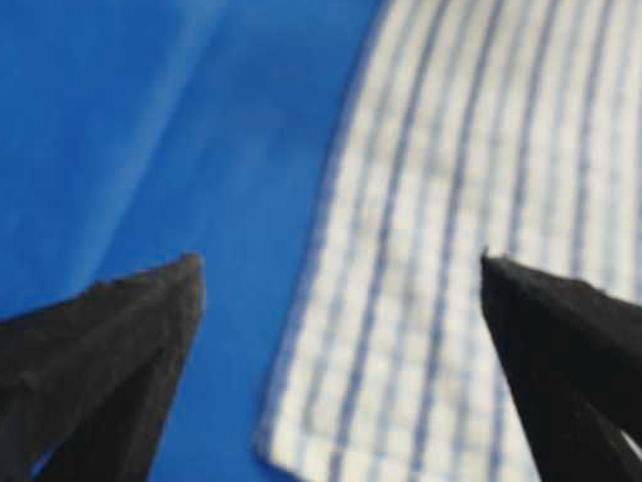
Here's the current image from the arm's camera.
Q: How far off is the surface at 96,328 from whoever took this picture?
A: 0.099 meters
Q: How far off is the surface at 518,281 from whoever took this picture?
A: 0.134 meters
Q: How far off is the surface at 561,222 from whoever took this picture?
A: 0.340 meters
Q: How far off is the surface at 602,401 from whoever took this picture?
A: 0.099 meters
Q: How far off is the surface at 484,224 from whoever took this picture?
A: 0.337 meters
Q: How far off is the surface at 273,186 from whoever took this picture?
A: 0.341 meters
